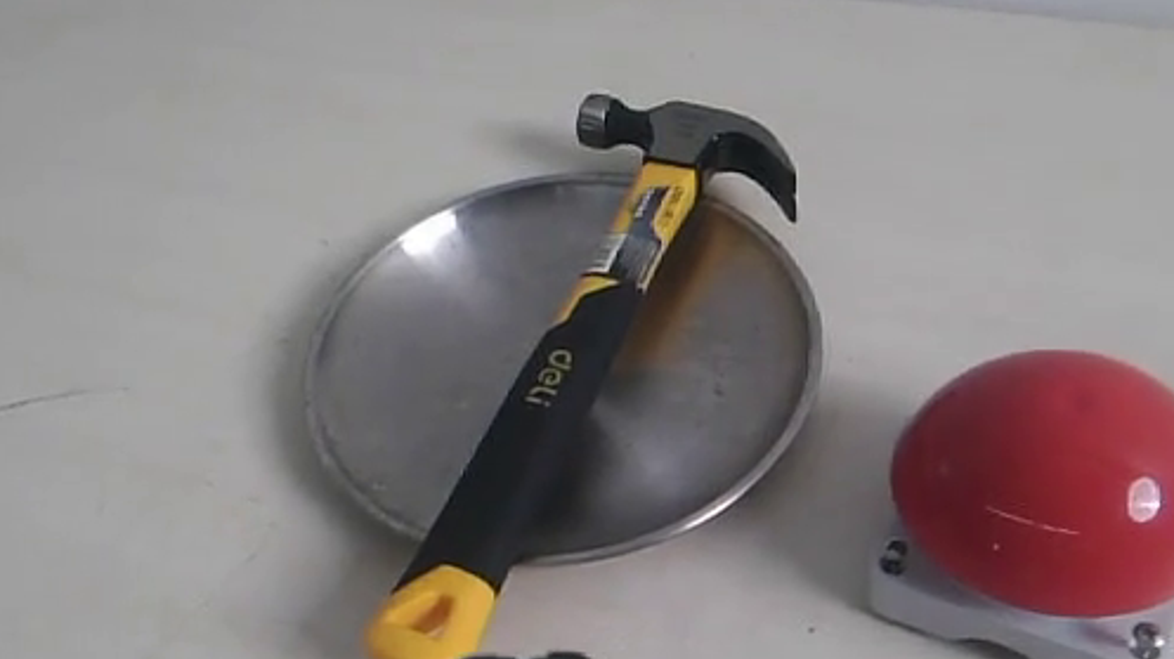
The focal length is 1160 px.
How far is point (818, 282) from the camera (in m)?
0.471
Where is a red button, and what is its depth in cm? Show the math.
Pixel: (1059, 480)
Edge pixels: (1061, 353), (1061, 615)
Size in pixels = 615 - 353 = 262 px
Physical size: about 7.6 cm
Depth = focal length * physical size / size in pixels = 1160 * 7.6 / 262 = 33.6 cm
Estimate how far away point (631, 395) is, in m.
0.448
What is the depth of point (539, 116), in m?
0.572
